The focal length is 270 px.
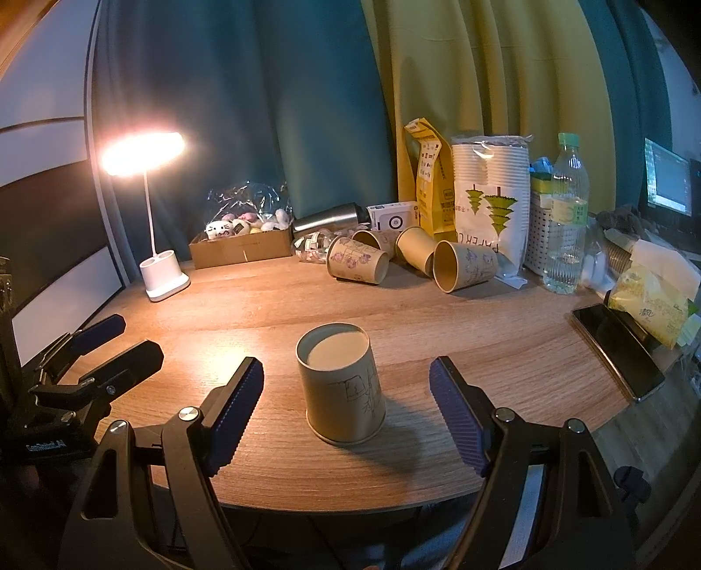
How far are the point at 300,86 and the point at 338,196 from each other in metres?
0.281

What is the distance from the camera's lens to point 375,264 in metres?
0.405

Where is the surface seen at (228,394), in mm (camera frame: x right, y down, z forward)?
(-43, 38, 86)

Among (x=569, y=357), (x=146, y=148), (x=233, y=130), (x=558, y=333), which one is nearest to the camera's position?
(x=569, y=357)

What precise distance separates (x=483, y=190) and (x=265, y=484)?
45.8cm

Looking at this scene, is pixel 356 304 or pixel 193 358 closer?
pixel 193 358

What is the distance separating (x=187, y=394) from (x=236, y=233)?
1.347 ft

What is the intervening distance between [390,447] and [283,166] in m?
0.614

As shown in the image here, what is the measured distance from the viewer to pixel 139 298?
0.492 m

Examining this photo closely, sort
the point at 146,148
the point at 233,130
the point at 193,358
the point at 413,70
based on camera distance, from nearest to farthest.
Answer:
the point at 193,358 < the point at 146,148 < the point at 413,70 < the point at 233,130

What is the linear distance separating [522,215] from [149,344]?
1.481 ft

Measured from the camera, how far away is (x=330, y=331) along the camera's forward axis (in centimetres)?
20.8

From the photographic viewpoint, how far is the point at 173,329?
37.4 centimetres

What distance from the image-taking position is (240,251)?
58.4 cm

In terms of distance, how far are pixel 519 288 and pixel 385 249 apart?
0.765 feet

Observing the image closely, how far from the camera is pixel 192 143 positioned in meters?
0.527

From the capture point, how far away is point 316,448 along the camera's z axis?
0.197m

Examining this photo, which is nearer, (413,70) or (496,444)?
(496,444)

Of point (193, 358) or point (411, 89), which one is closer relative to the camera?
point (193, 358)

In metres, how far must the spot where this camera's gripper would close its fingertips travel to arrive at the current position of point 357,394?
0.064

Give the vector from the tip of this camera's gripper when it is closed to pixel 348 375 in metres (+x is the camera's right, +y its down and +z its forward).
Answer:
(-0.001, 0.021, 0.043)

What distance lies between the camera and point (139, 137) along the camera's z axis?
0.331 meters

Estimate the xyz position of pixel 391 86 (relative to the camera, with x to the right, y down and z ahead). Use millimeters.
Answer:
(100, -457, 481)

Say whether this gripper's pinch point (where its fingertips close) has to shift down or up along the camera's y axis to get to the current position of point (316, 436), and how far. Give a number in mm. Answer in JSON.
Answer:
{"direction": "down", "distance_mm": 91}

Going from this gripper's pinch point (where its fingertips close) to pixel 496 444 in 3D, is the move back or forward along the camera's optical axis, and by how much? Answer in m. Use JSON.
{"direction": "back", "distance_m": 0.065}

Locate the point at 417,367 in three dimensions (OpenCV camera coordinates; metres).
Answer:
(0.072, 0.081, 0.267)

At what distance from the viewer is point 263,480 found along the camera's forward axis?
17.0 centimetres
